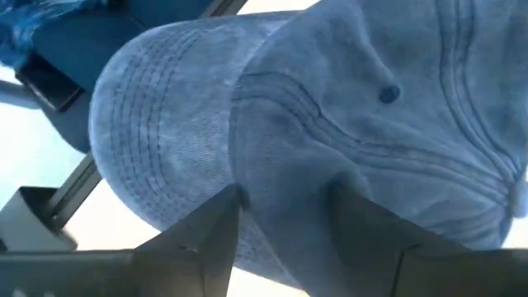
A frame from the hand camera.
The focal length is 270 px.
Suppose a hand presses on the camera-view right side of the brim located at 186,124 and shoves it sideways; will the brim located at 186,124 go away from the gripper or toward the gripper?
Away from the gripper
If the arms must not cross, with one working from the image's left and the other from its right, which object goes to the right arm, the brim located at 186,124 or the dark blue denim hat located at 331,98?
The dark blue denim hat
